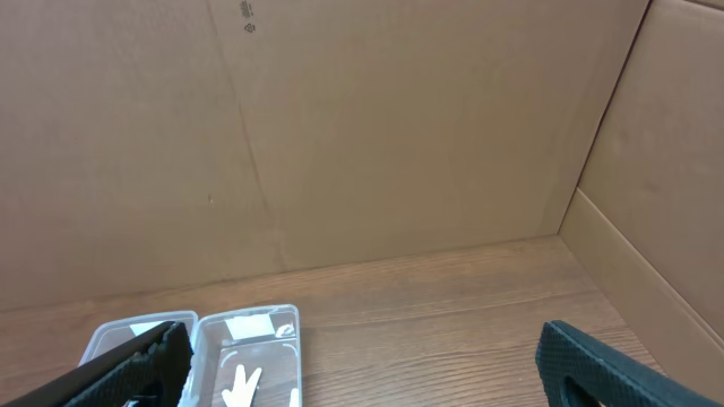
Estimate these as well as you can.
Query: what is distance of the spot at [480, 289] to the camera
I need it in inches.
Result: 31.1
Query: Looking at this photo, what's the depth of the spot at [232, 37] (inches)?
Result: 20.7
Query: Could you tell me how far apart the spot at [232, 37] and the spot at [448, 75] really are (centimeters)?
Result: 34.2
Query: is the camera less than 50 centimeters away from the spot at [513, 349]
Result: No.
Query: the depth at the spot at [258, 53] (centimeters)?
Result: 54.7
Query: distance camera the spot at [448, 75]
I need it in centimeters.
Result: 60.7
